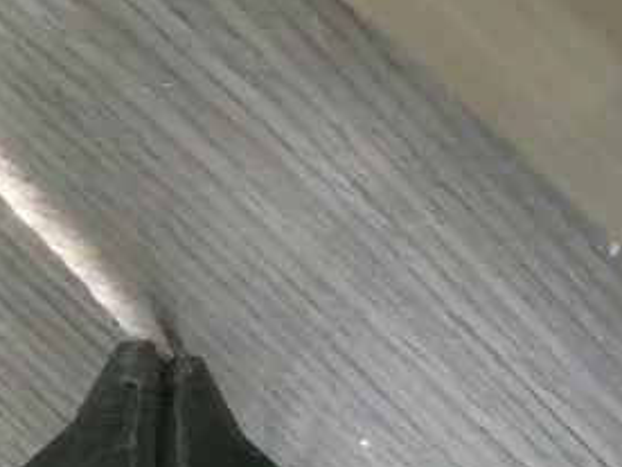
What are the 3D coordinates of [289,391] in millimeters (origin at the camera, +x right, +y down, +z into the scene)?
(-4, 25, 157)

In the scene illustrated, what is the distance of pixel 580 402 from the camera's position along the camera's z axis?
0.563 ft

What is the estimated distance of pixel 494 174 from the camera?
6.43 inches

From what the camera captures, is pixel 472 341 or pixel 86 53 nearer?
pixel 86 53

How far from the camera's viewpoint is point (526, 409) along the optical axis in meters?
0.169

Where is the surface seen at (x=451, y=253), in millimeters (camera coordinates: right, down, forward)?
(22, 3, 163)

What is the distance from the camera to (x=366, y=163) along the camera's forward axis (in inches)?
6.19

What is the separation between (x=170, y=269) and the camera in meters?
0.149

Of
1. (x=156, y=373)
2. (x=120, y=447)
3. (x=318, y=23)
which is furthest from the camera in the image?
(x=318, y=23)

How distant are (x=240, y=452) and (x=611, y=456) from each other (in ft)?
0.312

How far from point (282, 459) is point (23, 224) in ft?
0.183

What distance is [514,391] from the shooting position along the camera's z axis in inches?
6.62

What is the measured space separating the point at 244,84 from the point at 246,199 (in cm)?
1.8

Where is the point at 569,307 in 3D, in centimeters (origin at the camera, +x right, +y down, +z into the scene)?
(4.2, 1.3, 16.9)

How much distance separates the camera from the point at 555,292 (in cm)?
16.8

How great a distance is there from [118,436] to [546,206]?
90 mm

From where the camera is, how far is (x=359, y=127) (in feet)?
0.512

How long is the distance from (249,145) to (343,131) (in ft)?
0.050

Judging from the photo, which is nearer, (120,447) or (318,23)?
(120,447)

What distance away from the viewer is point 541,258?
16.7 cm

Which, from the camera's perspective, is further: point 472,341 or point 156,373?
point 472,341

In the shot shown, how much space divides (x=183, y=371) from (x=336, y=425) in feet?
0.122

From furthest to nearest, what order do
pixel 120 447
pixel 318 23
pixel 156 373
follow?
pixel 318 23 → pixel 156 373 → pixel 120 447
